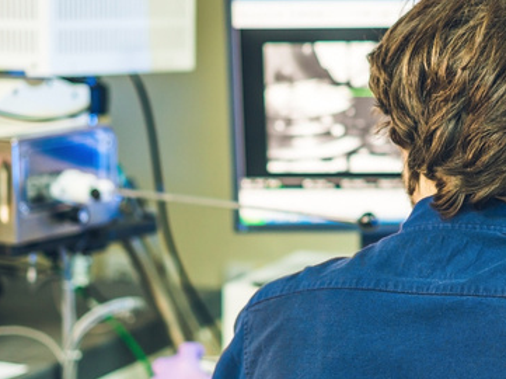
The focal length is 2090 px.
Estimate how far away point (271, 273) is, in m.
2.37
